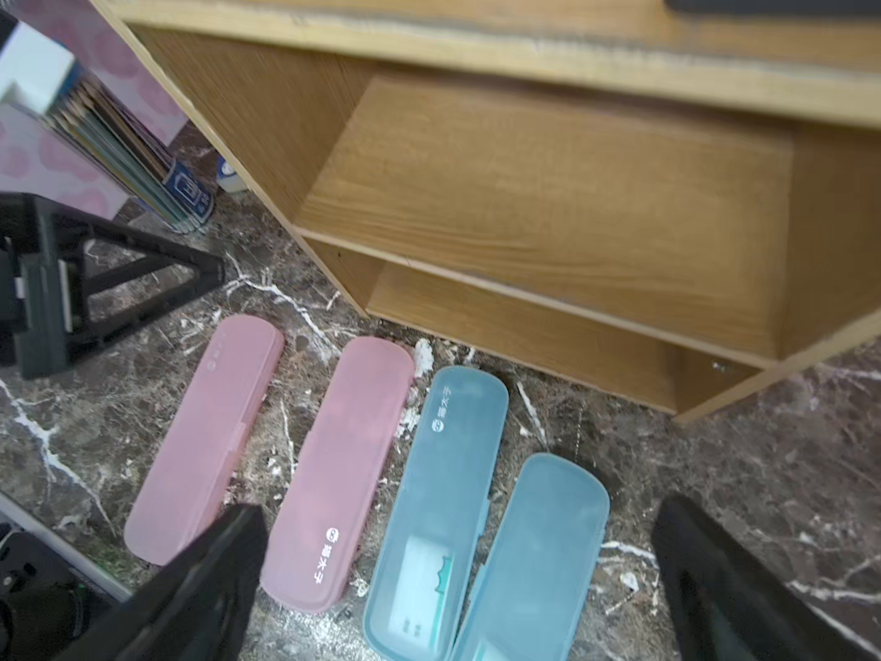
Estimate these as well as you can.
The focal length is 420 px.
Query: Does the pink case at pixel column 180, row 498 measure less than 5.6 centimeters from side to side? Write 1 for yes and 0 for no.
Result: 0
